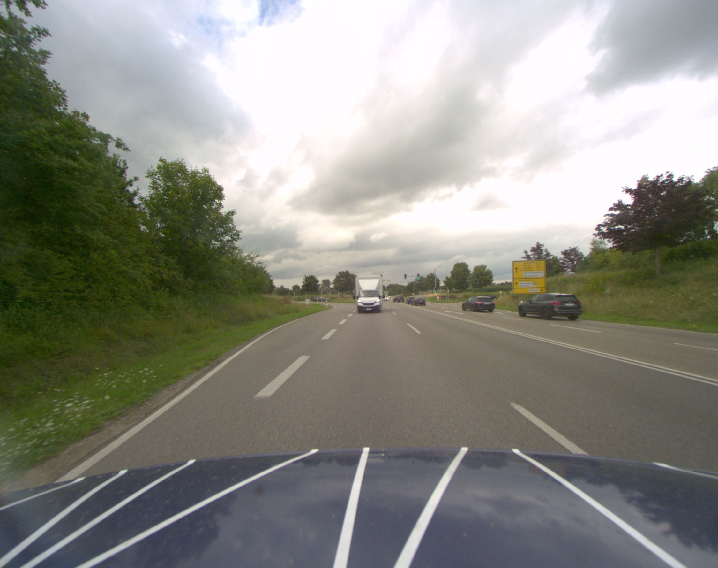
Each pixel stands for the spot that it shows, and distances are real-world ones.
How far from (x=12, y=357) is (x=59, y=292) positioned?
10.4 feet

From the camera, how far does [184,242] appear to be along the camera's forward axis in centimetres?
1941

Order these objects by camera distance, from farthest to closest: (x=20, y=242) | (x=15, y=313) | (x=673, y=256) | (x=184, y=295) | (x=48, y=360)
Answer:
(x=673, y=256) > (x=184, y=295) > (x=20, y=242) > (x=15, y=313) > (x=48, y=360)

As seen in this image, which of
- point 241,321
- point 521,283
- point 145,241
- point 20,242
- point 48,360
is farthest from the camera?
point 521,283

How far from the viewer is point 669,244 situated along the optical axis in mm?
21043

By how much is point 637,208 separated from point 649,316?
8.59m

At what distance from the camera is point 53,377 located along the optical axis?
21.6ft

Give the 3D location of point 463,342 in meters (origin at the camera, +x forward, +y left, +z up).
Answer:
(9.90, -3.67, -2.04)

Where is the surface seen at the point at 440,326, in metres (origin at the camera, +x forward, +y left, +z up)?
(14.90, -4.28, -2.25)

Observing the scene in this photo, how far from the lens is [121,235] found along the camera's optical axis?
44.7 ft

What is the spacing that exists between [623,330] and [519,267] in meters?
22.3

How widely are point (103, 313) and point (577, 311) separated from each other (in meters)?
22.2

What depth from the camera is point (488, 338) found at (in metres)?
10.7

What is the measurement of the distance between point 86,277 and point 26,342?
5.05 m

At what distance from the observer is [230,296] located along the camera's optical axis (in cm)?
2459

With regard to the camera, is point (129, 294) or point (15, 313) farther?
point (129, 294)

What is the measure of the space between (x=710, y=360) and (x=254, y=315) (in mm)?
23451

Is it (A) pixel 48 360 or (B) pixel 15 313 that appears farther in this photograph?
(B) pixel 15 313

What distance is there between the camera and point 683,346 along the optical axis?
865 cm

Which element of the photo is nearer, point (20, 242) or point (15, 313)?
point (15, 313)

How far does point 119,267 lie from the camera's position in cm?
1335

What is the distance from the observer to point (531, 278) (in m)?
33.5

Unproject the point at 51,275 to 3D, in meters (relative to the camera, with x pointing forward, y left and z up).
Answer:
(9.07, 9.23, 0.23)
